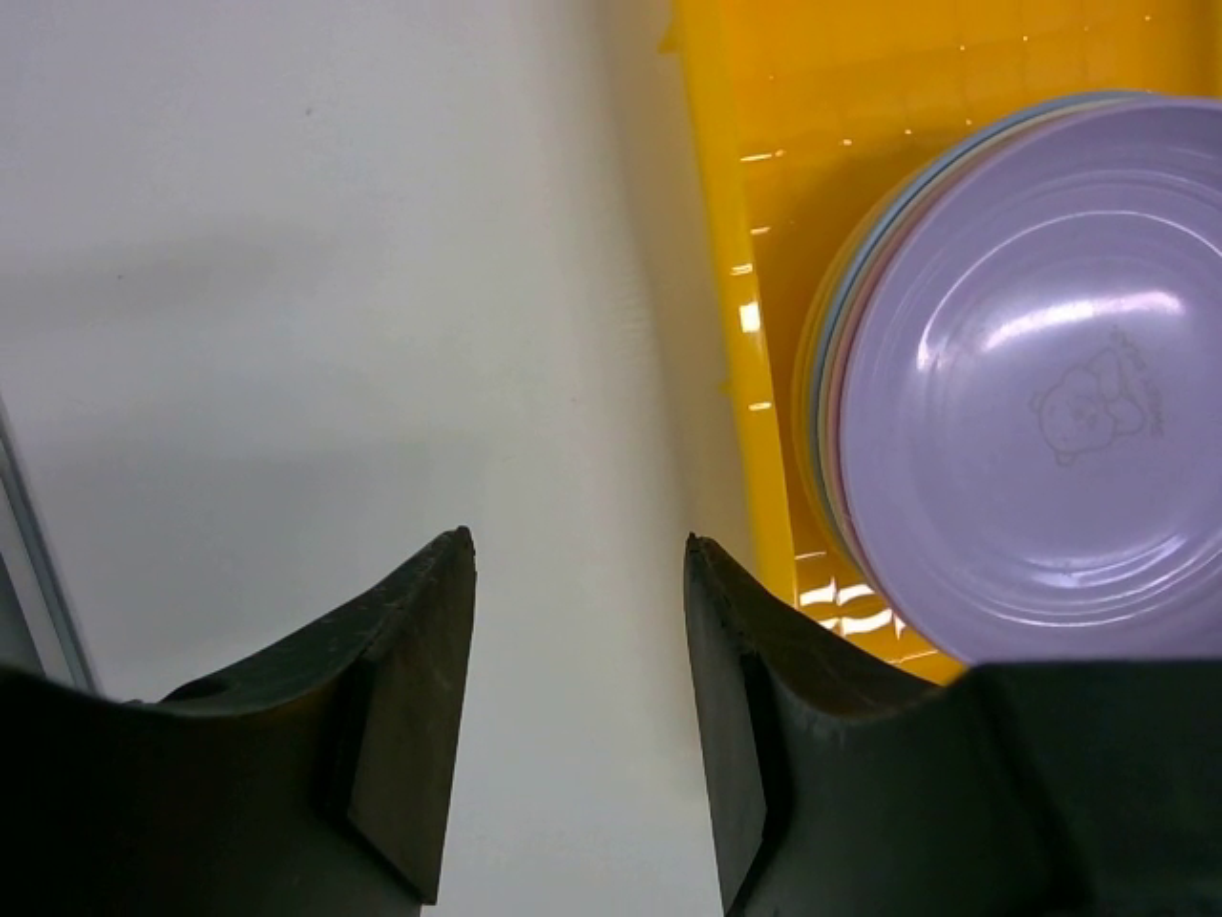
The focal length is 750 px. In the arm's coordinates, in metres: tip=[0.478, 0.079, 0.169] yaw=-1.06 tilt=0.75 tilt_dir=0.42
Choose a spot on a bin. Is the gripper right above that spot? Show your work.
Bin: pixel (764, 115)
Going straight down, the gripper lands at: (568, 457)
Offset right in the image: about 0.076 m
Offset up in the image: about 0.131 m
Image right, in the arm's axes = (cos(yaw), sin(yaw)) = (cos(-1.06), sin(-1.06)) = (0.489, -0.872)
Image up, in the arm's axes = (-sin(yaw), cos(yaw)) = (0.872, 0.489)
Move = offset right * image right + offset up * image up = 0.076 * (0.489, -0.872) + 0.131 * (0.872, 0.489) = (0.151, -0.002) m
Goal = tip + move = (0.478, 0.079) + (0.151, -0.002) = (0.629, 0.077) m
Length of the move = sqrt(0.151^2 + (-0.002)^2) = 0.151 m
Lined up (within 0.02 m)? 0.151 >= 0.02, so no
